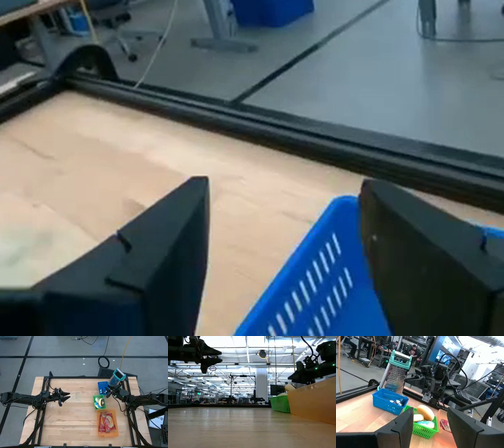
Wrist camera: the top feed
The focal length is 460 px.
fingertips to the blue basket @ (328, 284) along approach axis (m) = 0.102
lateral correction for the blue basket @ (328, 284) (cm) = right 3.7
